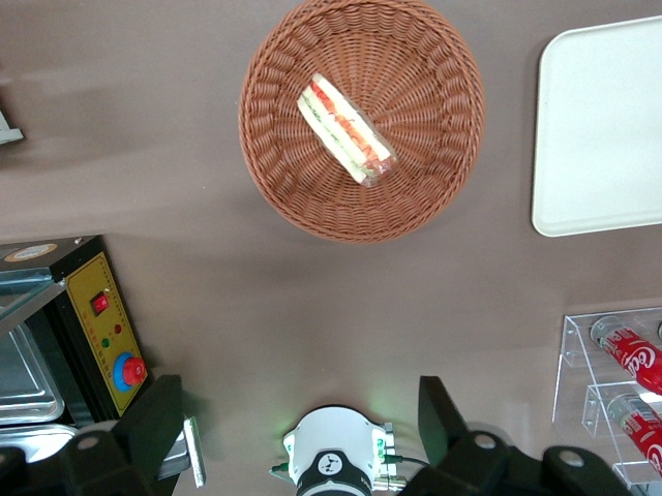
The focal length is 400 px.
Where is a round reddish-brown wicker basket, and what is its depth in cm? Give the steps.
Location: (391, 54)
Edges: (239, 121), (483, 121)
Apparent size = 483 - 239 = 244 px
Actual size: about 28.9 cm
Distance = focal length * actual size / apparent size = 400 * 28.9 / 244 = 47.4 cm
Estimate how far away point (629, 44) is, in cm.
48.6
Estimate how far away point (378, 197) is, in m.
0.56
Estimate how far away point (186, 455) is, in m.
0.67
